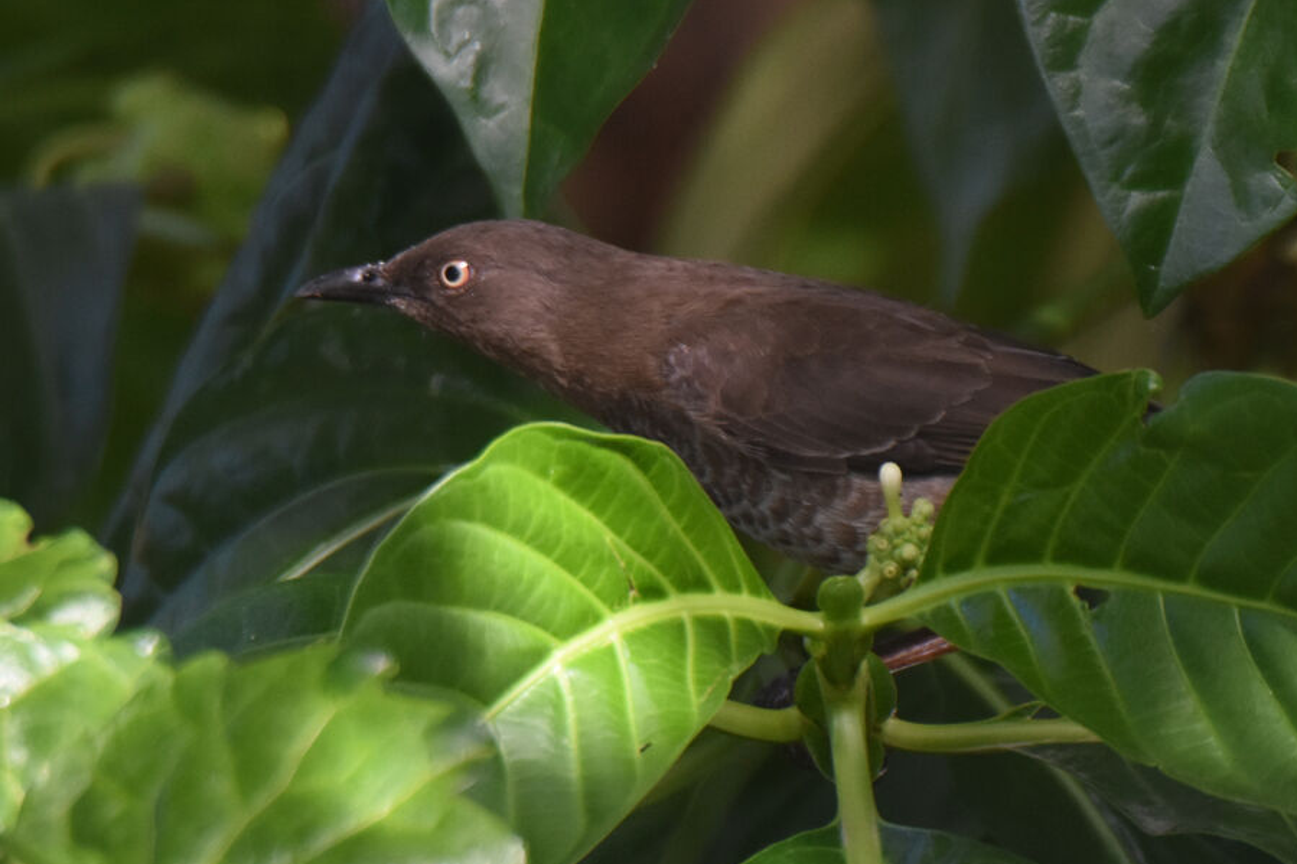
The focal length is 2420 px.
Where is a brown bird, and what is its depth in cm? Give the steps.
Position in the image: (723, 368)
Endpoints: (303, 286), (1089, 375)
Apparent size = √((1089 − 303)² + (375 − 286)²) = 791 px
Real size ≈ 18.7 cm
Depth = focal length × real size / apparent size = 2420 × 18.7 / 791 = 57.2 cm
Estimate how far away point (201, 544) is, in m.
0.525
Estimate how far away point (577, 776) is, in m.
0.379
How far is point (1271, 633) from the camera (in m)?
0.391
